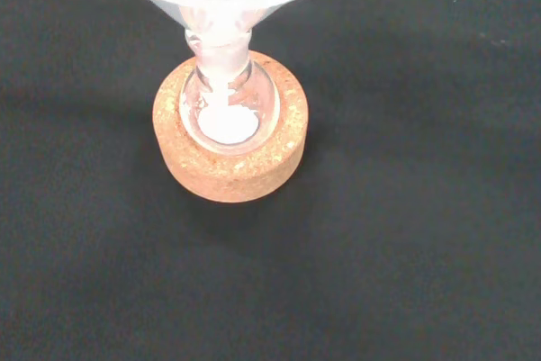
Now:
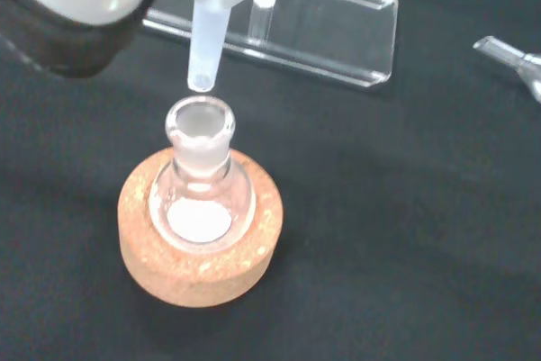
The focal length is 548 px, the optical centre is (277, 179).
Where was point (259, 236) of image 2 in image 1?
[287, 131]
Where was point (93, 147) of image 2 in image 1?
[122, 64]
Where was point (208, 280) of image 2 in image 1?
[244, 177]
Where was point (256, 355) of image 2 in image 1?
[297, 238]
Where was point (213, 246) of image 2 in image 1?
[245, 146]
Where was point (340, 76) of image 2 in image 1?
out of view
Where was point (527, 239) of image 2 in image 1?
out of view
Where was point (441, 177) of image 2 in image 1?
[471, 47]
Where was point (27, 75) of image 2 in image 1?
[50, 1]
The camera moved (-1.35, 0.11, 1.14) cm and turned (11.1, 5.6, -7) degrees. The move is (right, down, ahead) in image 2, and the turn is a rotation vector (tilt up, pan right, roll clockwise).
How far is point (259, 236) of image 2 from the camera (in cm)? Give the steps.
Match in image 1: (287, 131)
Lens distortion: small
With the camera's turn undone = (287, 131) rotated by (-11.1, -5.6, 7) degrees = (233, 236)
Disparity in x = 233 − 259 = -26 px
Pixels from centre = 233 − 277 = -44 px
Depth = (focal length × move right − pixels from centre × move ahead) ÷ disparity = (548 × (-1.35) − (-44) × 1.14) ÷ (-26) = (-739.8 − (-50.16)) ÷ (-26) = -689.64 ÷ (-26) = 26.5 cm
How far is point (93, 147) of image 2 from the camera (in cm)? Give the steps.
Match in image 1: (122, 64)
Lens distortion: small
With the camera's turn undone = (122, 64) rotated by (-11.1, -5.6, 7) degrees = (76, 148)
Disparity in x = 76 − 93 = -17 px
Pixels from centre = 76 − 277 = -201 px
Depth = (focal length × move right − pixels from centre × move ahead) ÷ disparity = (548 × (-1.35) − (-201) × 1.14) ÷ (-17) = (-739.8 − (-229.14)) ÷ (-17) = -510.66 ÷ (-17) = 30.0 cm
